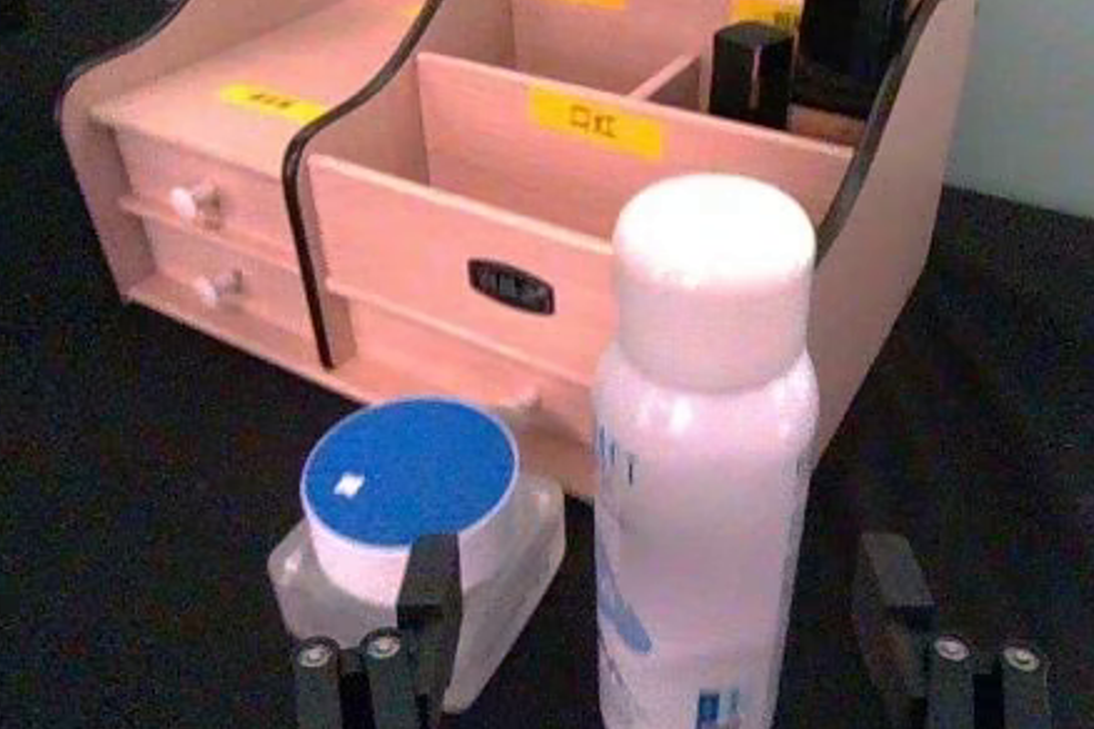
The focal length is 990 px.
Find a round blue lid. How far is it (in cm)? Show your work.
Pixel: (400, 473)
Endpoints: (306, 498), (511, 442)
Span in the image = √((511 - 306)² + (498 - 442)²) = 213 px
True span ≈ 5.1 cm
Depth = focal length · true span / span in the image = 990 · 5.1 / 213 = 23.7 cm
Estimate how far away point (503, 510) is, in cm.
23.5
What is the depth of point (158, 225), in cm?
37.8
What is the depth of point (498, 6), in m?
0.38
